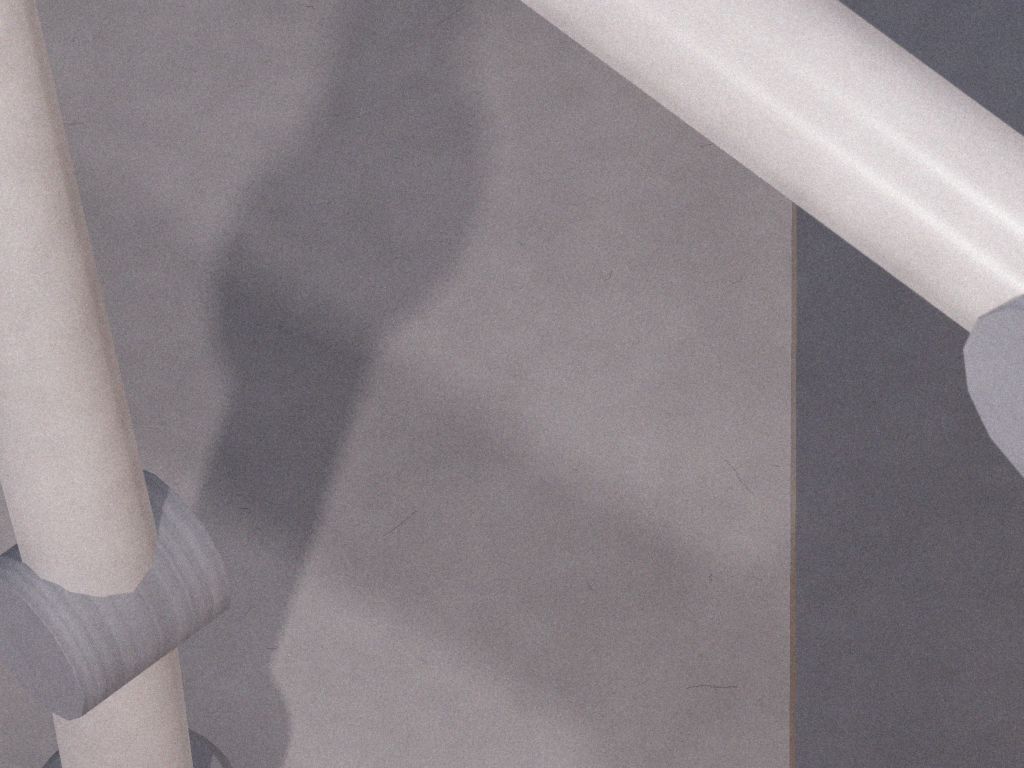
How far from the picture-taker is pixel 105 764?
3.739 ft

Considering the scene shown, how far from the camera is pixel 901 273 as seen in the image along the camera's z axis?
79.1cm

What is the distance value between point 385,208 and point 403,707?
236 mm

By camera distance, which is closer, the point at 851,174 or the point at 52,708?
the point at 851,174

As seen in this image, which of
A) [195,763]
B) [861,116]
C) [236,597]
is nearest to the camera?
[861,116]

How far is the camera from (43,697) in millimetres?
1107

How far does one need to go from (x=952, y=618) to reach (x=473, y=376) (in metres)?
0.842

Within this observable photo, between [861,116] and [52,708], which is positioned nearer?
[861,116]

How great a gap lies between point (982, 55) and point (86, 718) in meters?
1.431

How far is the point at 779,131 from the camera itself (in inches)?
30.80

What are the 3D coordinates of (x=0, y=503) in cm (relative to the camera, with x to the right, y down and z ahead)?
(-18.5, 4.3, 131.8)

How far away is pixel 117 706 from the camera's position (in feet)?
3.664

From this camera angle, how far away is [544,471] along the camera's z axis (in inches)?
52.19

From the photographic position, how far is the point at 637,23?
78.4 cm

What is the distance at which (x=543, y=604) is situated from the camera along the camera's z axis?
1286mm

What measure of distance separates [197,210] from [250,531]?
16.1cm

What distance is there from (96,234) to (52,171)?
432 mm

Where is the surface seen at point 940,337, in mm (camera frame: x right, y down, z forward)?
(268, -29, 2281)

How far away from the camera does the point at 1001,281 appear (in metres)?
0.778

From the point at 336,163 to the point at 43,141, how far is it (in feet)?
1.529

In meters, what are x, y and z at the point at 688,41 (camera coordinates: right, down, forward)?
(0.038, -0.073, 0.782)

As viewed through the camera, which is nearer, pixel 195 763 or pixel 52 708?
pixel 52 708

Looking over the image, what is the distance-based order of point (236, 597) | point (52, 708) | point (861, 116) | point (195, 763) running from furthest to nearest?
point (236, 597) → point (195, 763) → point (52, 708) → point (861, 116)
